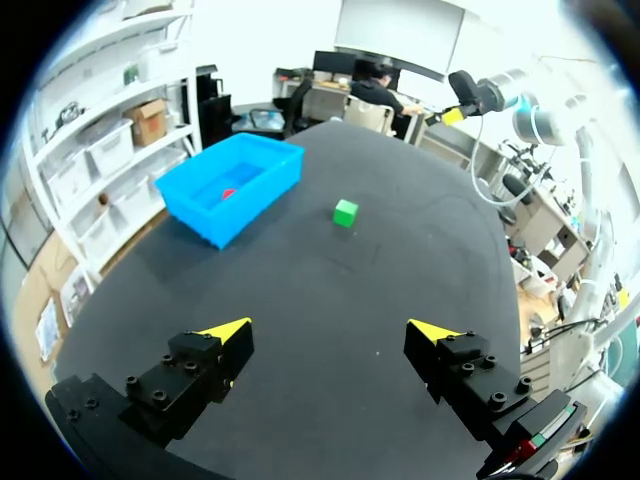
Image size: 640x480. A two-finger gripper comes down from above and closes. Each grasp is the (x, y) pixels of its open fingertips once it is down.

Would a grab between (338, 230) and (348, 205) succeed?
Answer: Yes

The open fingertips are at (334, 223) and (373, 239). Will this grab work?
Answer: No

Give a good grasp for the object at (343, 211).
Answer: [[330, 211], [359, 222]]

